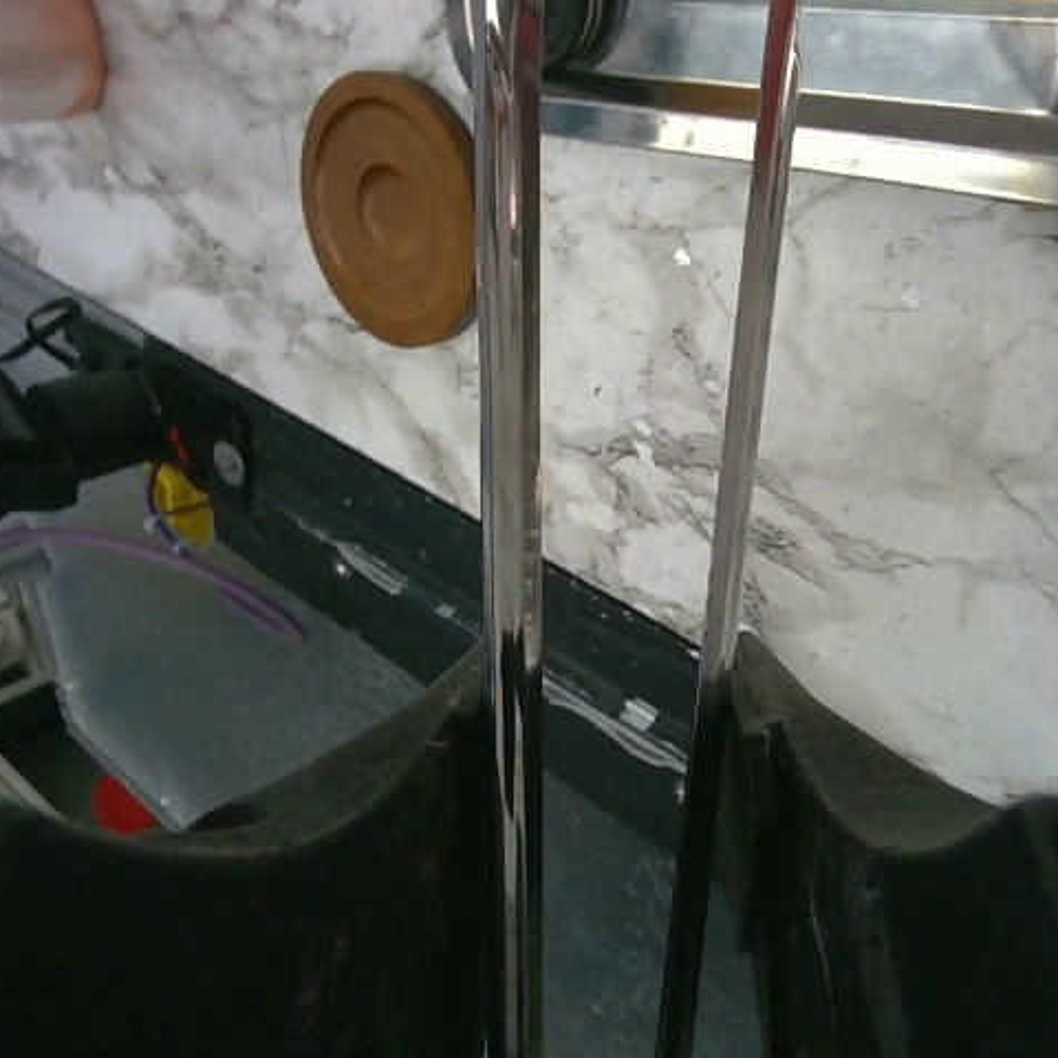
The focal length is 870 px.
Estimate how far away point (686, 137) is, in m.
0.277
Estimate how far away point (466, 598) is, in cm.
44.8
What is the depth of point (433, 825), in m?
0.077
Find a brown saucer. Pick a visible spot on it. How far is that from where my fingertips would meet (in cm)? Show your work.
Where the fingertips would meet: at (619, 639), depth ≈ 14.9 cm
Brown saucer: at (386, 148), depth ≈ 34.7 cm
Forward = object depth - fingertip depth = 34.7 - 14.9 = 19.8 cm
Right of the fingertips ≈ -10.3 cm
Down from the fingertips ≈ -17.3 cm
Distance = √(forward² + right² + down²) = √(19.8² + (-10.3)² + (-17.3)²) = 28.2 cm
